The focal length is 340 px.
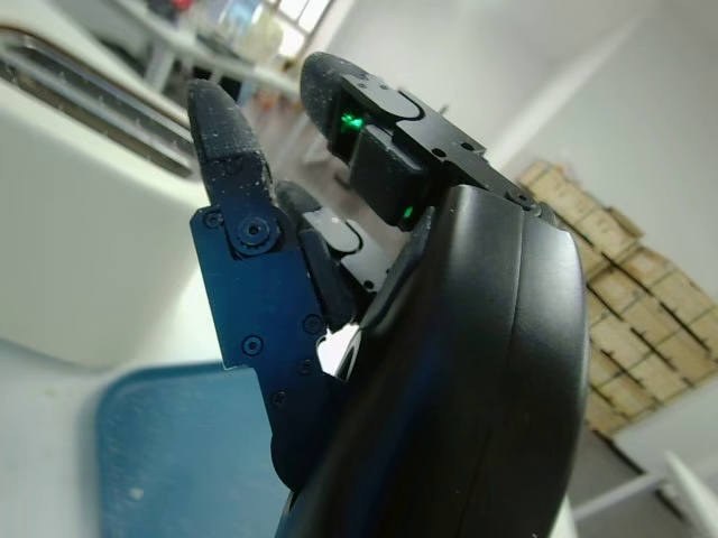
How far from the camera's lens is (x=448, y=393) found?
5.0 cm

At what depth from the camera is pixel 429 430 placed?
49 millimetres

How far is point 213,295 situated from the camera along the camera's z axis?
71 mm

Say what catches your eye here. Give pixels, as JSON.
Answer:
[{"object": "toaster", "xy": [79, 224]}]

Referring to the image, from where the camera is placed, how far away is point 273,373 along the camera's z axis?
0.068 m

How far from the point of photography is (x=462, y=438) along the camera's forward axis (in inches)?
1.90
